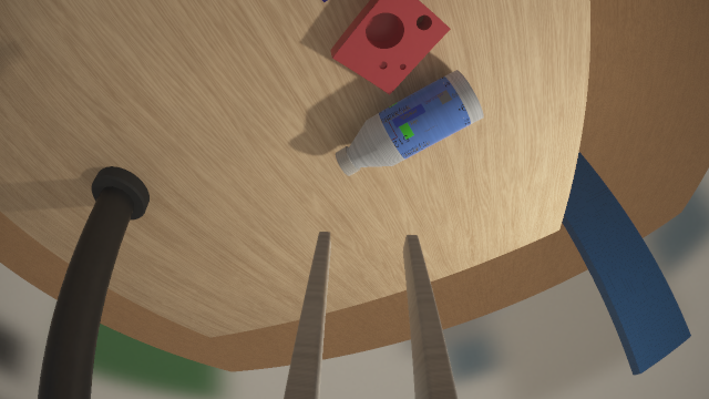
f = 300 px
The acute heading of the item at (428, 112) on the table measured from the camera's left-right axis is 32°.
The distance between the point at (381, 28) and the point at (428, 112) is 3.6 in.
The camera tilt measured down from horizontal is 42°.
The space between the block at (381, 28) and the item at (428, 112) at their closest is 0.5 in.
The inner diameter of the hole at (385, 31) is 1.3 in.
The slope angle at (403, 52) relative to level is 0°.
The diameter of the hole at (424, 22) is 0.6 in.
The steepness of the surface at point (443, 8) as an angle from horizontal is 0°.
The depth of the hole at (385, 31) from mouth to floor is 0.8 in.
